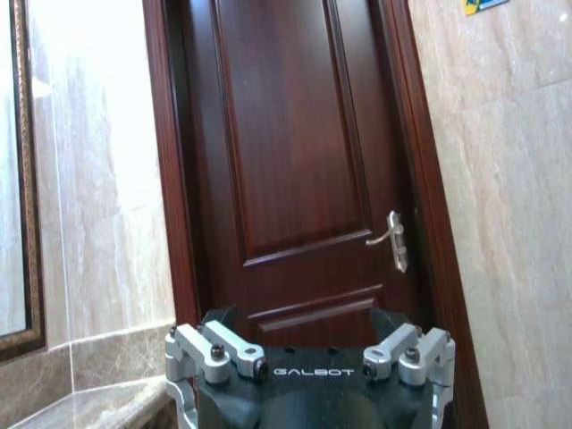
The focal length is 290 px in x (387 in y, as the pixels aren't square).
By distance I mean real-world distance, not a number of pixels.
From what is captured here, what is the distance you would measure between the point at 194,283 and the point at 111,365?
0.338 m

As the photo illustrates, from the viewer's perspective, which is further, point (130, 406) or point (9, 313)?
point (9, 313)

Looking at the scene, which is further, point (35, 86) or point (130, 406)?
point (35, 86)

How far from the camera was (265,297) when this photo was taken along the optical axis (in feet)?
3.224

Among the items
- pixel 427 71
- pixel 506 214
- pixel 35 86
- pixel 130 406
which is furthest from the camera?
pixel 35 86

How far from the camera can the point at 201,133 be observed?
3.491 ft

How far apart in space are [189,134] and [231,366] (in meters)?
0.999

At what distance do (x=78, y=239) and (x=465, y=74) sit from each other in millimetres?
1306

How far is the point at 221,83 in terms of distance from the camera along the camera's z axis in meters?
1.069

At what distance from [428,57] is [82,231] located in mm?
1205

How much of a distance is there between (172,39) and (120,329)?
0.769 m

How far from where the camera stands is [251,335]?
98.0cm

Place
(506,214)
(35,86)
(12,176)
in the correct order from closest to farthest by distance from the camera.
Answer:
(506,214) → (12,176) → (35,86)

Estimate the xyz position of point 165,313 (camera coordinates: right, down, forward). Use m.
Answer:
(-0.394, 0.229, 0.919)

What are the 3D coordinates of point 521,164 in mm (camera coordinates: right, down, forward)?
(636, -108, 793)

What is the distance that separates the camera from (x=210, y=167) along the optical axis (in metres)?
1.048

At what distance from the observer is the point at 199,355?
145 mm

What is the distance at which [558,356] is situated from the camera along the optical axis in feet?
2.453

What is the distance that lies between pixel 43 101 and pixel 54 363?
0.699 m

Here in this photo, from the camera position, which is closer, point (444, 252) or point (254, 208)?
point (444, 252)

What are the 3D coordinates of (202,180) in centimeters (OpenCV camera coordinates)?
(-31.6, -10.1, 104.9)

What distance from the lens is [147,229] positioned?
96.3 centimetres

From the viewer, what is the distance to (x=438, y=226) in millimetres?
806
